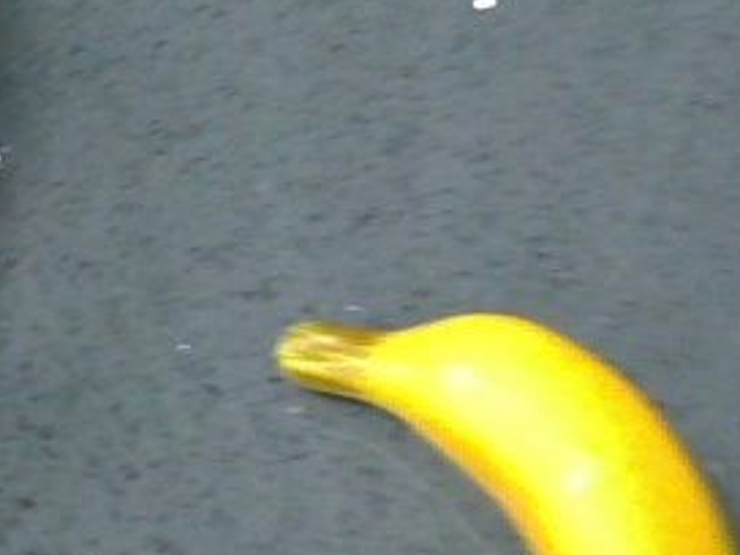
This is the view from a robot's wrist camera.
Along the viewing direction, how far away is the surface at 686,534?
Approximately 202 millimetres.
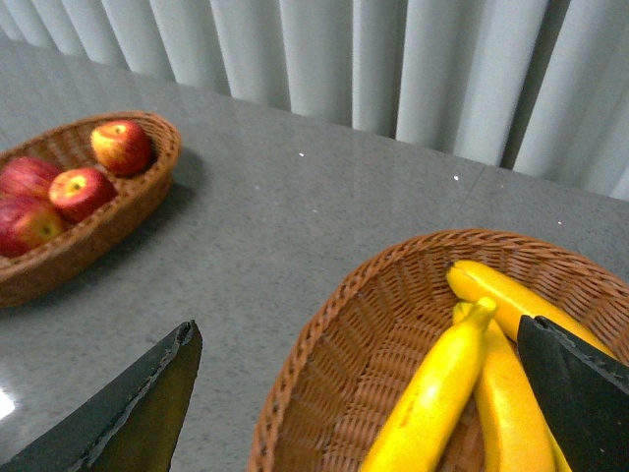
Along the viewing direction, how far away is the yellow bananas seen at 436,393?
Approximately 247 millimetres.
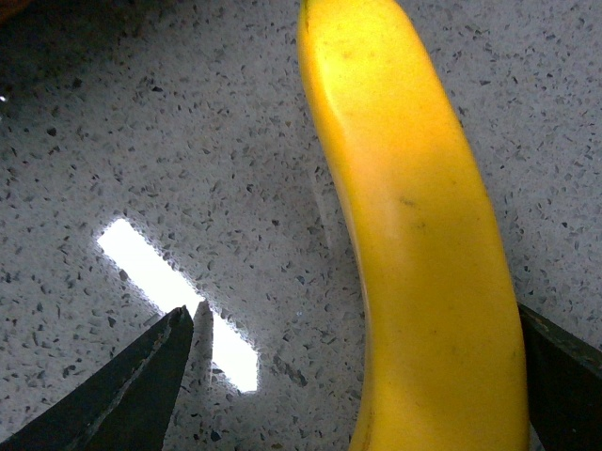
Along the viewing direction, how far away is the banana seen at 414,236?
Approximately 76 millimetres.
